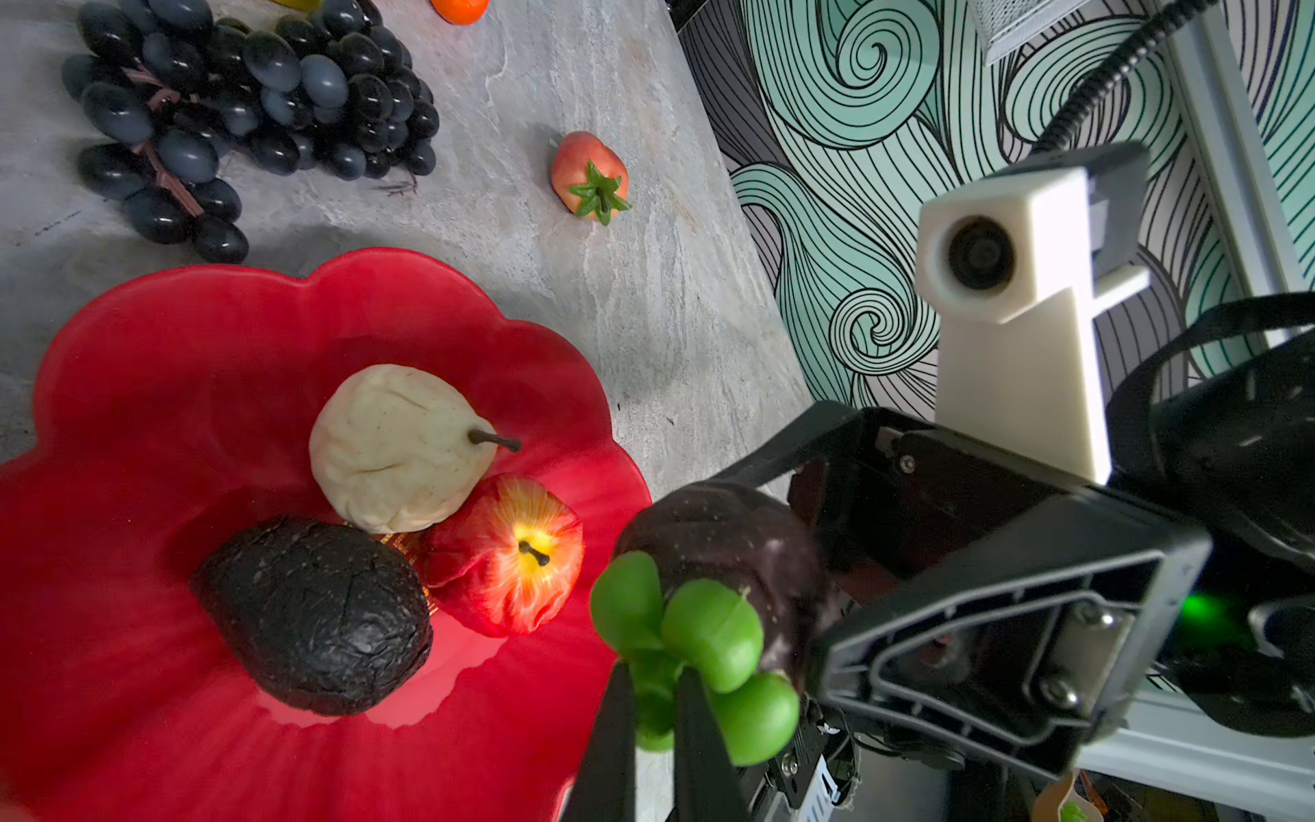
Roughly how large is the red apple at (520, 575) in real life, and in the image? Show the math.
True span ≈ 6.1 cm
Edge pixels: (461, 509), (555, 615)
Span in pixels = sqrt((555 - 461)^2 + (615 - 509)^2) = 142 px
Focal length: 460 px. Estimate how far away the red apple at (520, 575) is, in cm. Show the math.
Distance = focal length * true span / span in pixels = 460 * 6.1 / 142 = 19.8 cm
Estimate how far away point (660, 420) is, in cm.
38.6
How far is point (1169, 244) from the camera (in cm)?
45.3
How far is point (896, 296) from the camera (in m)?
0.600
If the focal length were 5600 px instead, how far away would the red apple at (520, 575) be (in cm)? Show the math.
Distance = focal length * true span / span in pixels = 5600 * 6.1 / 142 = 240.6 cm
